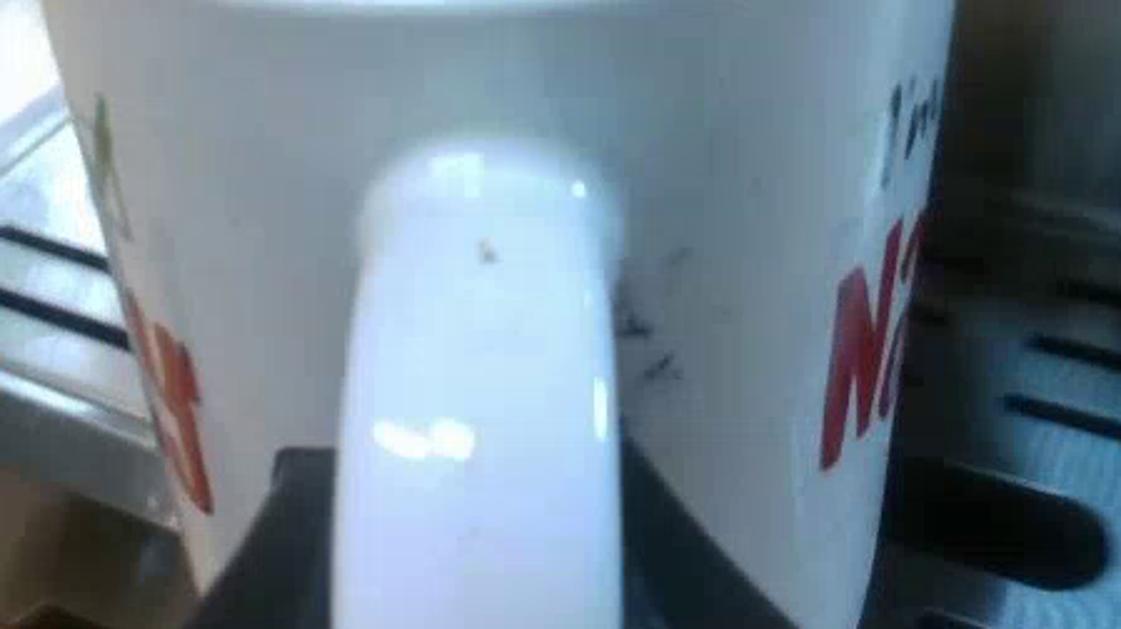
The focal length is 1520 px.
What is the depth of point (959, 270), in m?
0.269
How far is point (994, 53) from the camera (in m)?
0.266
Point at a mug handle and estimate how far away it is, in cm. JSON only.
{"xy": [478, 602], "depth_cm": 8.3}
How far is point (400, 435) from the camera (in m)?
0.088
